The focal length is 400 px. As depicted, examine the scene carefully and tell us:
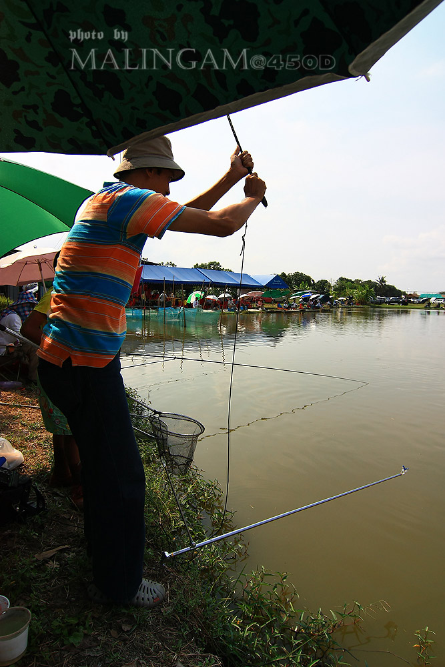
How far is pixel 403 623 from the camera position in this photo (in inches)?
79.4

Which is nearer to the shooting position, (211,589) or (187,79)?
(187,79)

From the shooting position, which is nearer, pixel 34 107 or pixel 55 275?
pixel 55 275

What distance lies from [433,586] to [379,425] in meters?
2.64

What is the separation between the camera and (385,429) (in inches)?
182

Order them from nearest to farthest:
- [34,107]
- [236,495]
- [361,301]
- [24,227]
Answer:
[34,107]
[236,495]
[24,227]
[361,301]

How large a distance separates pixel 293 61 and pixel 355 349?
414 inches

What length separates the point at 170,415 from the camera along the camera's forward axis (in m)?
2.87

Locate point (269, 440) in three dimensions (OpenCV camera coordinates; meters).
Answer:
(0.49, 1.11, 4.16)

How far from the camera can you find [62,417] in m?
2.27

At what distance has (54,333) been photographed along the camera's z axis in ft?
4.39

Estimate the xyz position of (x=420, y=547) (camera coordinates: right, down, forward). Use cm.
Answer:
(126, 137, 256)

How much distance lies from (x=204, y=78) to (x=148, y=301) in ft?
85.9

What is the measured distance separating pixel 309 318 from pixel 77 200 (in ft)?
83.0

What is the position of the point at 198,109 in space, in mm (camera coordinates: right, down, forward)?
(-89, -828, 1483)

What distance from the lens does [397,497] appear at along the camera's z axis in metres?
3.13

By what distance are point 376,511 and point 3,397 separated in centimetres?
388

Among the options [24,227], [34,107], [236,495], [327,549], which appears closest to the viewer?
[34,107]

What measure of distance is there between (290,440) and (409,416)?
1947mm

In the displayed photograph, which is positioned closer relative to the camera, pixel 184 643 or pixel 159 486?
pixel 184 643

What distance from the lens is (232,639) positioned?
5.16ft

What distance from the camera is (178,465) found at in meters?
2.67

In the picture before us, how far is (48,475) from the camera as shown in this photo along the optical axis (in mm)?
2600
